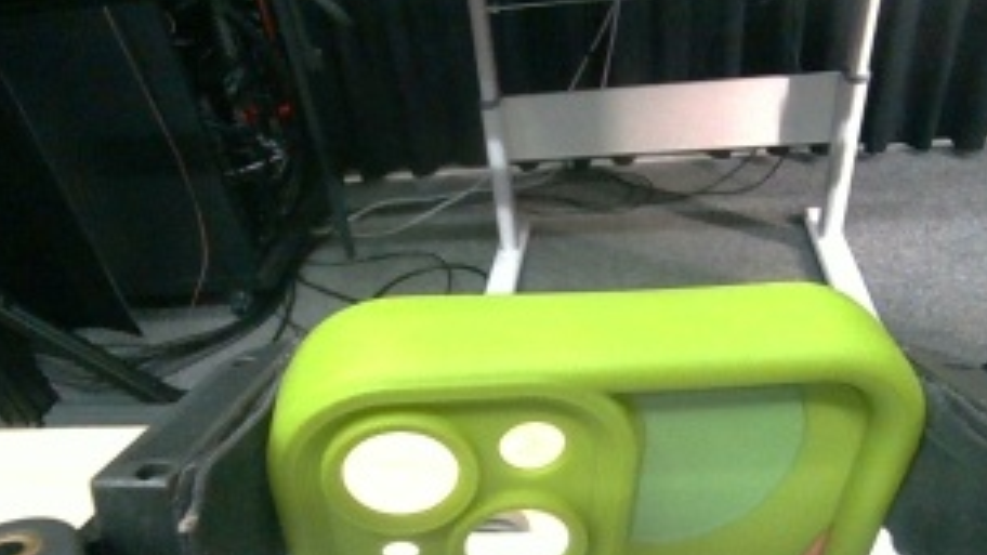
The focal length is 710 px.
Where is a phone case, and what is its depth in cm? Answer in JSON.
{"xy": [586, 475], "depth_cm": 7.8}
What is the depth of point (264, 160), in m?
1.689
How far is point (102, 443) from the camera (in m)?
0.447
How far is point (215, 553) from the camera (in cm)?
6.9
